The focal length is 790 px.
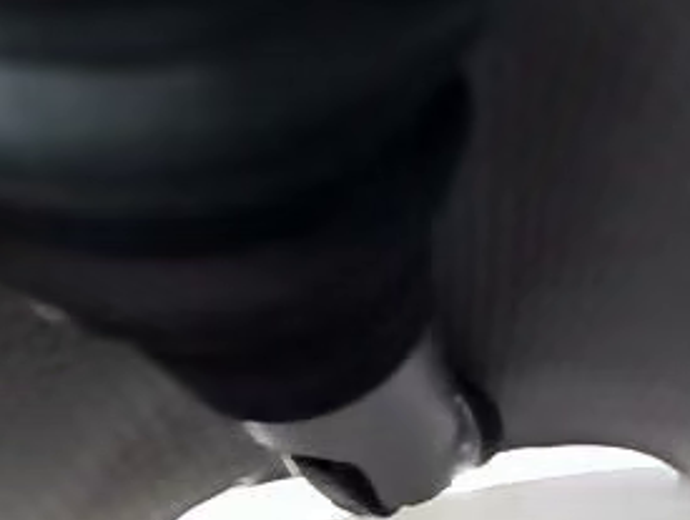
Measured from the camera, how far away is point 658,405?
0.102 metres

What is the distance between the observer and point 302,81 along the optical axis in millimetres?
57

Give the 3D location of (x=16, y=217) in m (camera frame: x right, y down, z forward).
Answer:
(-0.024, -0.003, 0.066)

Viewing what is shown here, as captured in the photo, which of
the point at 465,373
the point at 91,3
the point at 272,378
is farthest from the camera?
the point at 465,373

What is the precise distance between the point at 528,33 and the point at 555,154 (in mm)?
13

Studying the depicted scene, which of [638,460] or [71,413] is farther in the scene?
[638,460]

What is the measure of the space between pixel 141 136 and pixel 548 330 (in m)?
0.058

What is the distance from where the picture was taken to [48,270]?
6.8cm

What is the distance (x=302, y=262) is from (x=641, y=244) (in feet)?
0.141

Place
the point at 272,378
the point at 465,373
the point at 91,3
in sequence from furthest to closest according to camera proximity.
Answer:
1. the point at 465,373
2. the point at 272,378
3. the point at 91,3

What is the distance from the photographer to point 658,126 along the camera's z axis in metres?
0.080

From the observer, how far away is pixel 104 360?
0.087 metres

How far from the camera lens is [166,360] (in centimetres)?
7.5

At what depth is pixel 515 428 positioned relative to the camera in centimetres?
10.9

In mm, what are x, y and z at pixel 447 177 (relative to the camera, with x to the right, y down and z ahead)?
(9, -7, 72)

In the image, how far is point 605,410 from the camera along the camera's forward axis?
10.5 cm

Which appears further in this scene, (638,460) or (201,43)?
(638,460)

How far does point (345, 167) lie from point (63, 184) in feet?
0.064

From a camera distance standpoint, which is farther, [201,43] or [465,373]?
[465,373]

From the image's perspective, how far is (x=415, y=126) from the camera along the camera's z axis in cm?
6.6

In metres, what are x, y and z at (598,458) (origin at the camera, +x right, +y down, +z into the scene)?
(0.038, 0.030, 0.112)

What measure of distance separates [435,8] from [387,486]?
0.186ft
